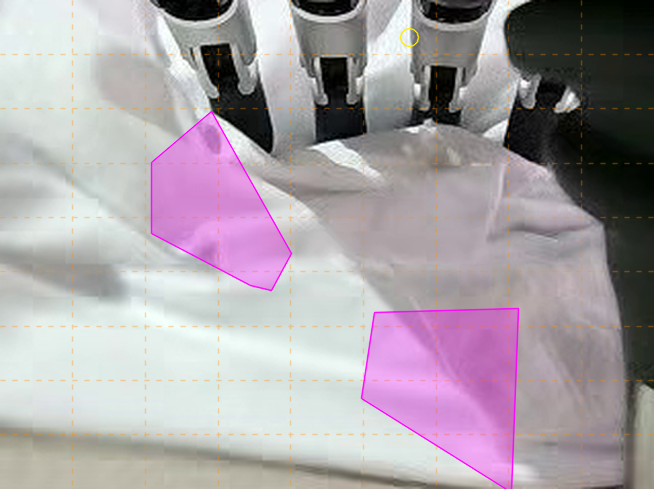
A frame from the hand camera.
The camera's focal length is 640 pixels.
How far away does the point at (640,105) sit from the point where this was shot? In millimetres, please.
Roughly 44 millimetres

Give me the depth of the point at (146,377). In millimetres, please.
Roughly 103 millimetres

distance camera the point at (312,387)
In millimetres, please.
Roughly 103 millimetres

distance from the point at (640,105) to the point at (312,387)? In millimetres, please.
Roughly 72 millimetres

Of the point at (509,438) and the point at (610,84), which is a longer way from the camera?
The point at (509,438)

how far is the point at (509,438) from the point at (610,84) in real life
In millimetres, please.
Roughly 67 millimetres

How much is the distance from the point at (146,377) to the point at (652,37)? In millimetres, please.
Roughly 87 millimetres

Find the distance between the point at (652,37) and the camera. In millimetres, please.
Roughly 40 millimetres

